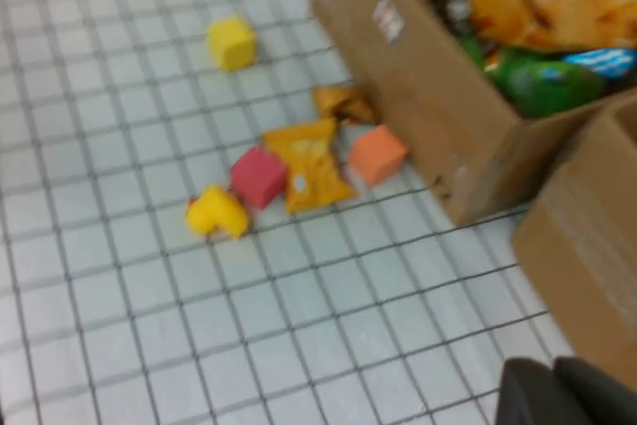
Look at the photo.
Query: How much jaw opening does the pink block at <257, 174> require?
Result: Around 46 mm across.
